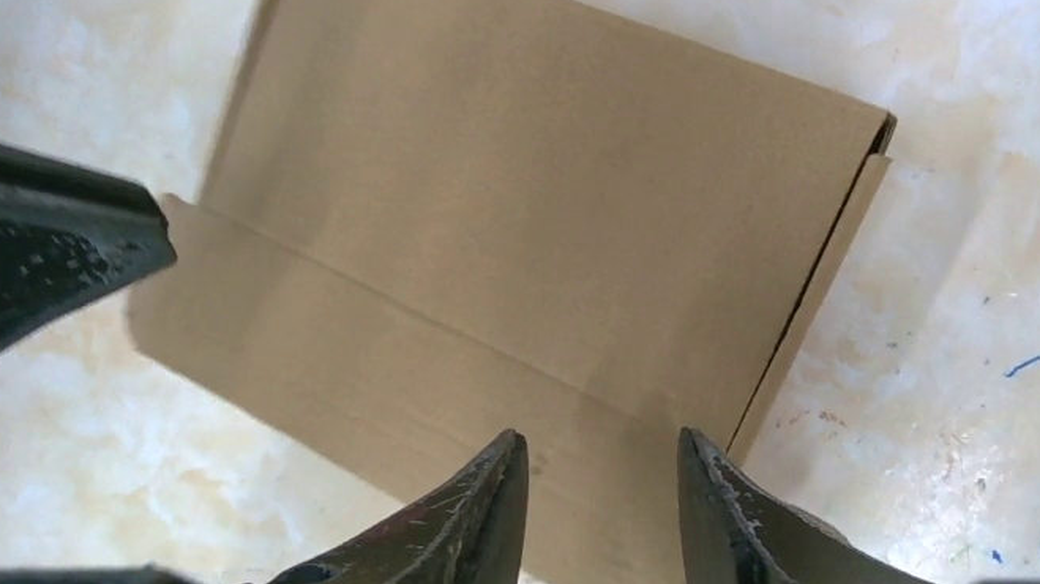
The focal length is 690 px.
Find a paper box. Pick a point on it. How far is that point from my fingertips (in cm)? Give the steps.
Where the fingertips would meet: pixel (602, 443), depth ~ 14.9 cm
Paper box: pixel (535, 234), depth ~ 17.6 cm
Ahead = object depth - fingertip depth = 17.6 - 14.9 = 2.7 cm
Right of the fingertips ~ -1.8 cm
Down from the fingertips ~ -5.0 cm
Distance = sqrt(ahead**2 + right**2 + down**2) = sqrt(2.7**2 + (-1.8)**2 + (-5.0)**2) = 6.0 cm
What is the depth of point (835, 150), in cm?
15.6
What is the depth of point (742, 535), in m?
0.09
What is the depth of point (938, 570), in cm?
20.5
